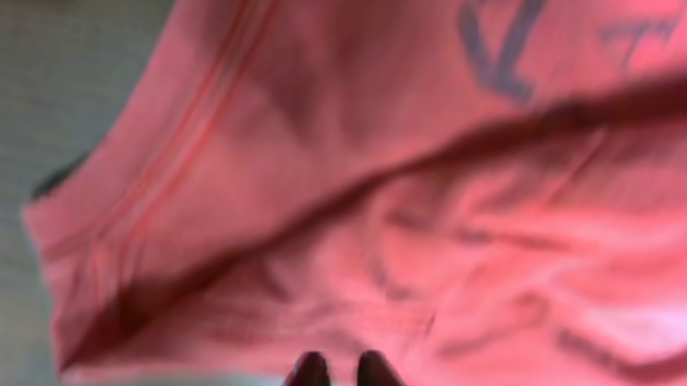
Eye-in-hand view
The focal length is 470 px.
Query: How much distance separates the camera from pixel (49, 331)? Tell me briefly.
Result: Pixel (49, 331) has a depth from the camera of 15.1 centimeters.
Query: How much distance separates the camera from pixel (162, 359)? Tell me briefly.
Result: Pixel (162, 359) has a depth from the camera of 15.2 centimeters.
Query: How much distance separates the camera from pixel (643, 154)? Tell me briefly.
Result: Pixel (643, 154) has a depth from the camera of 13.7 centimeters.
